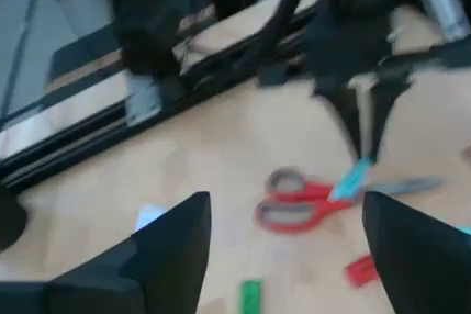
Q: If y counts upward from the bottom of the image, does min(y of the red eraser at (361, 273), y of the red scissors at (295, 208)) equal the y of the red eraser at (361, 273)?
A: Yes
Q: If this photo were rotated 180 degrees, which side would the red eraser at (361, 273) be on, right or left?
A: Left
